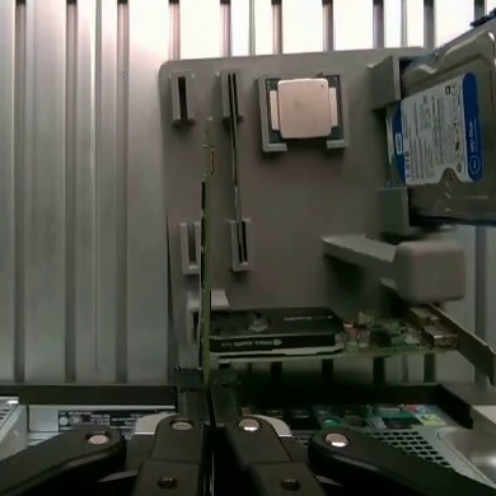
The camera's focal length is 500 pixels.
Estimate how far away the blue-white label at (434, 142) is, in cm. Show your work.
True span ≈ 5.8 cm
Edges: (431, 88), (437, 182)
Span in the image = √((437 - 431)² + (182 - 88)²) = 94 px
Distance from the camera = focal length · true span / span in the image = 500 · 5.8 / 94 = 30.9 cm
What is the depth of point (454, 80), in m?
0.28
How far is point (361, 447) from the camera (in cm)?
9.7
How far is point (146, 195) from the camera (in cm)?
38.4
